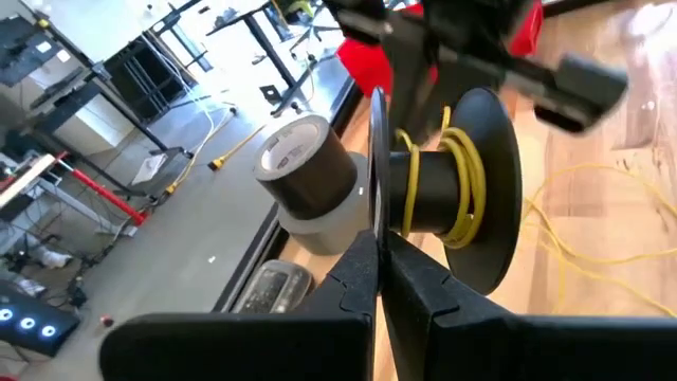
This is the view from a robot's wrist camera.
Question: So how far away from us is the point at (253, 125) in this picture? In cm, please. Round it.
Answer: 307

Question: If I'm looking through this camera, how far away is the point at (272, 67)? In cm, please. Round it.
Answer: 372

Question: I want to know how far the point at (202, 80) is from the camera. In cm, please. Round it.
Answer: 418

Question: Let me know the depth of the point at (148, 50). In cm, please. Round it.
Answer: 375

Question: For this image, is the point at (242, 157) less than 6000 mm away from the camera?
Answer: Yes

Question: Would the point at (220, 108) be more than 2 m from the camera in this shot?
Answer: Yes

